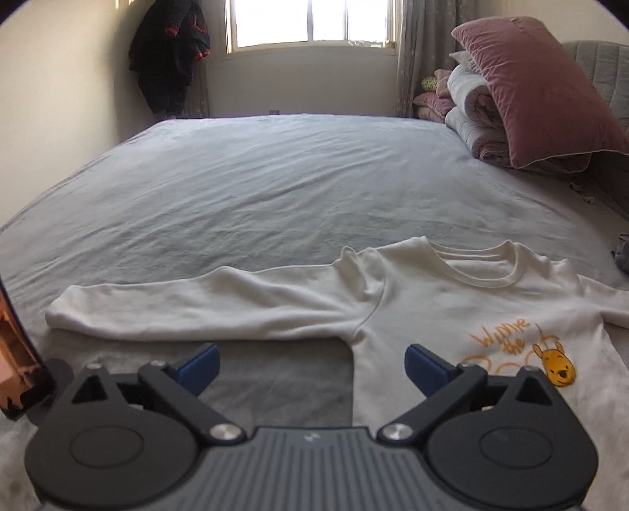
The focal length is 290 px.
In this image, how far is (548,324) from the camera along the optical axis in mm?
254

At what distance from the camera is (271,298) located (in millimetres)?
306

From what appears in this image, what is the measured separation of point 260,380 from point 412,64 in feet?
7.688

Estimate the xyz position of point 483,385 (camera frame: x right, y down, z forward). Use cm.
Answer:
(5.6, 3.6, 8.0)

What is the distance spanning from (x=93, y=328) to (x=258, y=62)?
248.8 centimetres

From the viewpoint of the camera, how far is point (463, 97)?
0.740 meters

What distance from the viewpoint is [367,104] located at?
2.076m

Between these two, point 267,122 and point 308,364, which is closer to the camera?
point 308,364

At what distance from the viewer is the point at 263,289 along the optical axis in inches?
12.43

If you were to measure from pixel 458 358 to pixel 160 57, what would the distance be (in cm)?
247.5

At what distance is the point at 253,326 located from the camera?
10.60 inches

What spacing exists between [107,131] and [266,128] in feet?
4.820

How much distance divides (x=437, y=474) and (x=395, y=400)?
0.180 meters

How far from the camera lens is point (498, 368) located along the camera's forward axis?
0.730ft

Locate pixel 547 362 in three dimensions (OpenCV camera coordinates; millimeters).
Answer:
(238, 86, 217)

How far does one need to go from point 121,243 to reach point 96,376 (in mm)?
417

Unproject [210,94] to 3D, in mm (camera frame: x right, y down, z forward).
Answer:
(-888, -1601, 2104)

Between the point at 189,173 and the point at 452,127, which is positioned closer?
the point at 189,173

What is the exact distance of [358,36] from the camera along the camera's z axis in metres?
1.835

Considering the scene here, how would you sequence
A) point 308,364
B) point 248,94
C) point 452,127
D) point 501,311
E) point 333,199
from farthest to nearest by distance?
point 248,94
point 452,127
point 333,199
point 501,311
point 308,364

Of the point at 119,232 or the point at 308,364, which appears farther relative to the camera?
the point at 119,232

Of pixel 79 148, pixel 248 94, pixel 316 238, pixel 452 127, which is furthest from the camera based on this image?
pixel 248 94

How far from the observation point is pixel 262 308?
29.7cm
